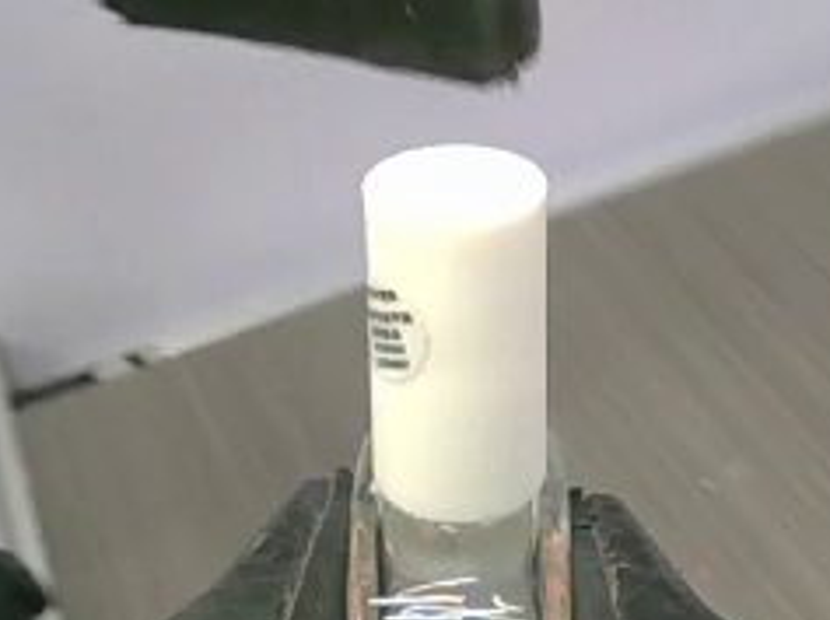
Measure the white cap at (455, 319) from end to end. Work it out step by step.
True span ≈ 3.3 cm
Edge pixels: (455, 145), (455, 520)
Span in pixels = 520 − 145 = 375 px
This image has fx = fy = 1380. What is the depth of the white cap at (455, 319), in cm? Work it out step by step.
Depth = focal length × true span ÷ span in pixels = 1380 × 3.3 ÷ 375 = 12.1 cm
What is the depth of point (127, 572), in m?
0.684
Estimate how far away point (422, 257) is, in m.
0.111
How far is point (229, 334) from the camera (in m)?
0.813
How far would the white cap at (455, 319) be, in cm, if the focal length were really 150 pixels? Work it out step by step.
Depth = focal length × true span ÷ span in pixels = 150 × 3.3 ÷ 375 = 1.3 cm
